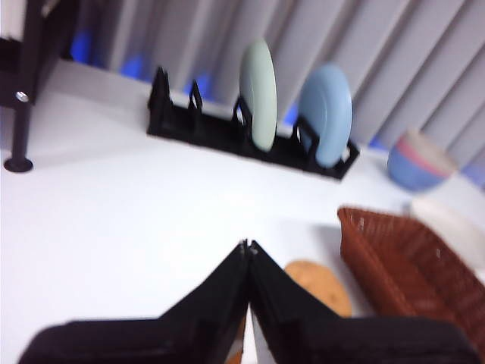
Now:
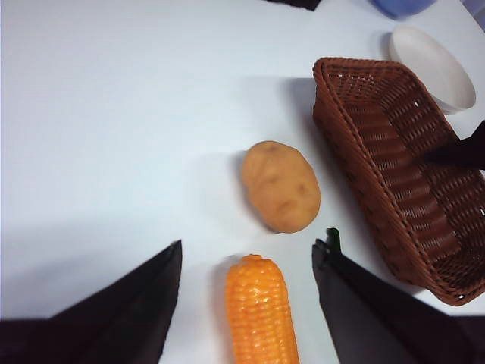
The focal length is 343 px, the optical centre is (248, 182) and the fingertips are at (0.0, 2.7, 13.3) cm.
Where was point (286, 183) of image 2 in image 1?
[319, 290]
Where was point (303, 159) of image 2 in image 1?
[333, 276]
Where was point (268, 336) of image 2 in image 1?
out of view
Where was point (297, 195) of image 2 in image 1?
[329, 301]
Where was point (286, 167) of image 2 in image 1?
[319, 277]
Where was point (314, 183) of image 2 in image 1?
[343, 296]
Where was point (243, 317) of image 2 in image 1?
out of view
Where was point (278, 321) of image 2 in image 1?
out of view
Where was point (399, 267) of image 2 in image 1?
out of view
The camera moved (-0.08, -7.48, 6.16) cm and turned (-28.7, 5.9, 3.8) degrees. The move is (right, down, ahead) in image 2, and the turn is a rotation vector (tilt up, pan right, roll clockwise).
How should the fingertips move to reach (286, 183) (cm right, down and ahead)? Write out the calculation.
Match in image 1: (319, 290)
Lens distortion: small
Corrected for the turn = (319, 290) rotated by (28.7, -5.9, -3.8) degrees = (282, 110)
Parallax in y = 110 - 183 = -73 px
Pixels from centre = 110 - 182 = -72 px
Depth = (focal length * move down - pixels from centre * move ahead) / parallax = (343 * (-7.48) - (-72) * 6.16) / (-73) = (-2565.64 - (-443.52)) / (-73) = -2122.12 / (-73) = 29.1 cm
Right of the camera = (x - centre x) * depth / focal length = (286 - 248) * 29.1 / 343 = 3.2 cm
Down from the camera = (y - centre y) * depth / focal length = (183 - 182) * 29.1 / 343 = 0.1 cm
From the fingertips = (right, down, depth) - fingertips = (3.2, 0.1, 29.1) - (0.0, 2.7, 13.3) = (3.2, -2.6, 15.8) cm
Would the fingertips close on that exact spot? no
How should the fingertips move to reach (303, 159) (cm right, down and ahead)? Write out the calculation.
Match in image 1: (333, 276)
Lens distortion: small
Corrected for the turn = (333, 276) rotated by (28.7, -5.9, -3.8) degrees = (295, 96)
Parallax in y = 96 - 159 = -63 px
Pixels from centre = 96 - 182 = -86 px
Depth = (focal length * move down - pixels from centre * move ahead) / parallax = (343 * (-7.48) - (-86) * 6.16) / (-63) = (-2565.64 - (-529.76)) / (-63) = -2035.88 / (-63) = 32.3 cm
Right of the camera = (x - centre x) * depth / focal length = (303 - 248) * 32.3 / 343 = 5.2 cm
Down from the camera = (y - centre y) * depth / focal length = (159 - 182) * 32.3 / 343 = -2.2 cm
From the fingertips = (right, down, depth) - fingertips = (5.2, -2.2, 32.3) - (0.0, 2.7, 13.3) = (5.2, -4.9, 19.0) cm
Would the fingertips close on that exact spot? no
